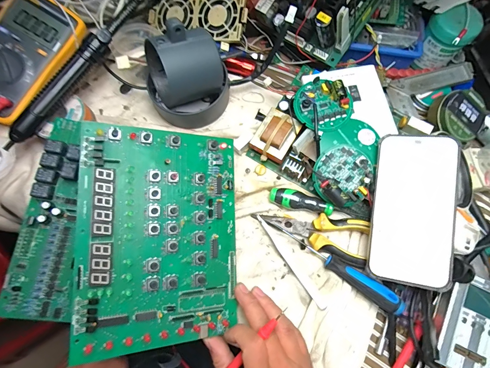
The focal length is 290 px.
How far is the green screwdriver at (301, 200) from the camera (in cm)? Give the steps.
Edge pixels: (269, 196), (333, 206)
Actual span across the view ≈ 8.1 cm
Apparent span = √((333 - 269)² + (206 - 196)²) = 65 px
Distance = focal length × actual span / apparent span = 290 × 8.1 / 65 = 36.1 cm
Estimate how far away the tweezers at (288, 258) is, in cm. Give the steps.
Edge pixels: (256, 215), (325, 309)
Actual span across the view ≈ 13.7 cm
Apparent span = √((325 - 256)² + (309 - 215)²) = 117 px
Distance = focal length × actual span / apparent span = 290 × 13.7 / 117 = 34.0 cm
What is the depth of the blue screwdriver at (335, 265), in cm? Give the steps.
Edge pixels: (274, 221), (402, 315)
Actual span across the view ≈ 18.2 cm
Apparent span = √((402 - 274)² + (315 - 221)²) = 159 px
Distance = focal length × actual span / apparent span = 290 × 18.2 / 159 = 33.2 cm
